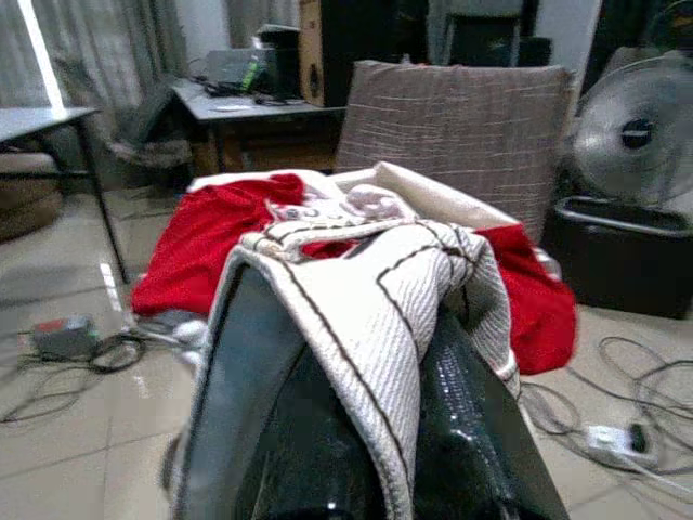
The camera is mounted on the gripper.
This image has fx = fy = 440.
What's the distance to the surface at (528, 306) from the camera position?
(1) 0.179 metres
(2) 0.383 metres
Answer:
2
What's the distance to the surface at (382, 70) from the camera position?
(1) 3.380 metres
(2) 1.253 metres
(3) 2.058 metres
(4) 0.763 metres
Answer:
4
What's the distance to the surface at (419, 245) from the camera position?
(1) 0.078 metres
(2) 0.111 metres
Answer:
1
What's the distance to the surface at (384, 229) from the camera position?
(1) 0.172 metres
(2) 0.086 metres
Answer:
2
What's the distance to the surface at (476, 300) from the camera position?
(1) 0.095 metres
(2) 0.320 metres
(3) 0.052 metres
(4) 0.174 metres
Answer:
1
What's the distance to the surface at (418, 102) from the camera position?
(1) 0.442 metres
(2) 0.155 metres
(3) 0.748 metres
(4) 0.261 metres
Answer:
3
